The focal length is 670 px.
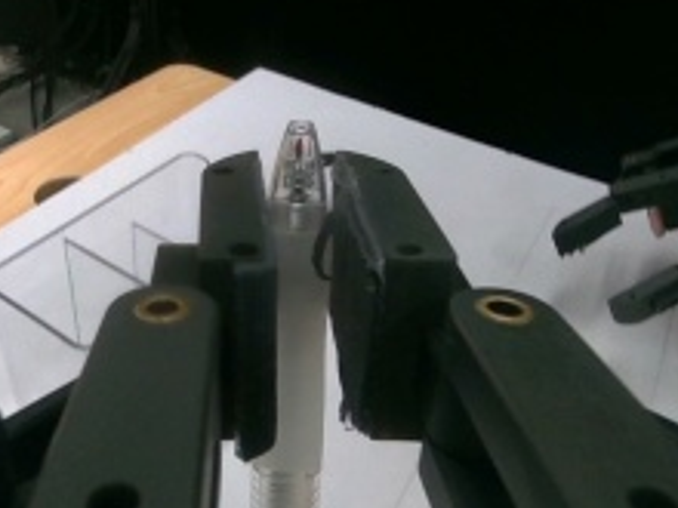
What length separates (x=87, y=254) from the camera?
26.6 centimetres

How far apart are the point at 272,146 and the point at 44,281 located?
1.009 ft

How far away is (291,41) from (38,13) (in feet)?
2.43

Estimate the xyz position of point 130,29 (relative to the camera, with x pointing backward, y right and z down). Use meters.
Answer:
(-1.468, -0.469, -0.507)

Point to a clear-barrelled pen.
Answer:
[294, 367]

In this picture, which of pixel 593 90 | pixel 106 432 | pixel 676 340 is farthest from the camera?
pixel 593 90

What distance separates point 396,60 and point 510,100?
0.22m

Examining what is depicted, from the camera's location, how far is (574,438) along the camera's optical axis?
0.06 meters

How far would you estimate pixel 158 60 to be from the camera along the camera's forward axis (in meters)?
1.50

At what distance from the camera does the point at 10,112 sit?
1711mm

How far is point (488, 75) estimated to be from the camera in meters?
1.26

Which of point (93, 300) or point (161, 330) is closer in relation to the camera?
point (161, 330)

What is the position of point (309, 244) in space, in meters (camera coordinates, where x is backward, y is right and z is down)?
(-0.102, -0.005, -0.001)

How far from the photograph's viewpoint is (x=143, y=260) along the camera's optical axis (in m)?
0.32

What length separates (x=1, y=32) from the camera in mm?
1664

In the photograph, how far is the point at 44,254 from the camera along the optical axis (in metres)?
0.26

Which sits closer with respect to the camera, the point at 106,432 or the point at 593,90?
the point at 106,432

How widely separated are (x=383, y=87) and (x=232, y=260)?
1.31 meters
